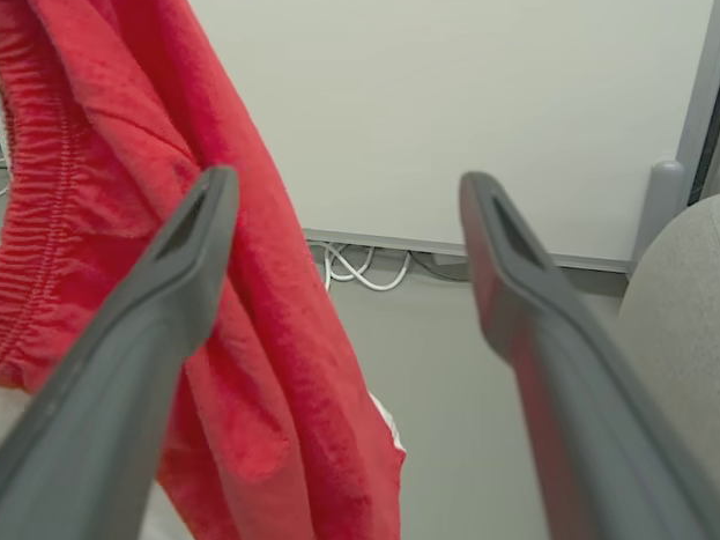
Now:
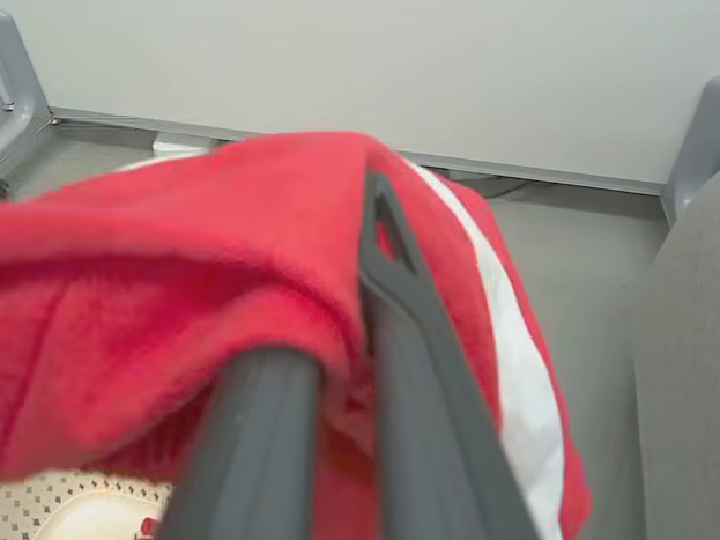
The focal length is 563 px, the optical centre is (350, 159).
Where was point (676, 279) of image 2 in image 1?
[631, 326]
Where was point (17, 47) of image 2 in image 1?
hidden
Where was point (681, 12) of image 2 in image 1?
[623, 108]
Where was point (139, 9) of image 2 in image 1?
hidden
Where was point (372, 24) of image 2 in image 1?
[363, 124]
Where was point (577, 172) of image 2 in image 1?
[550, 252]
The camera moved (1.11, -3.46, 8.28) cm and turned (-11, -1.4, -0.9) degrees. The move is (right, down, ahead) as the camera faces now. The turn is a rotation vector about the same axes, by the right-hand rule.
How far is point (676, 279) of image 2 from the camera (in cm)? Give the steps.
Same point in image 1: (631, 326)
Lens distortion: small
Corrected for the turn = (631, 326) rotated by (11, 1.4, 0.9) degrees = (636, 219)
Disparity in y = 219 - 279 = -60 px
Pixels from centre = 219 - 159 = 60 px
Depth = (focal length · move down - pixels from centre · move ahead) / disparity = (563 · (-3.46) - 60 · 8.28) / (-60) = (-1947.98 - 496.8) / (-60) = -2444.78 / (-60) = 40.7 cm
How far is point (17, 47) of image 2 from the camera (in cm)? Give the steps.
Same point in image 1: hidden, so can't triangulate
Depth ≈ 83.5 cm
